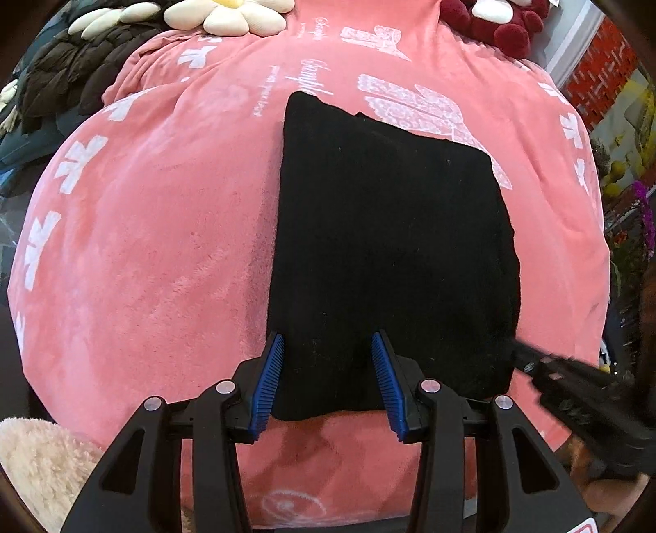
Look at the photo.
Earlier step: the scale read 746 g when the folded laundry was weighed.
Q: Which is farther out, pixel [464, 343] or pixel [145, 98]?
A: pixel [145, 98]
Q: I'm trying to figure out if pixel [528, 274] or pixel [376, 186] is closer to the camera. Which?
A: pixel [376, 186]
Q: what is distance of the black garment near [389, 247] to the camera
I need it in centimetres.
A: 15.8
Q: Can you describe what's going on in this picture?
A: A black gripper with two blue-padded fingers is held over a square of black fabric lying on a pink surface with white printed designs, with plush items around the edges.
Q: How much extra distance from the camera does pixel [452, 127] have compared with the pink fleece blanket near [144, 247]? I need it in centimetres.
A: 14.1
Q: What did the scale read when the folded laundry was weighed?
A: 746 g
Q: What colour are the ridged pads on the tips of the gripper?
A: Blue
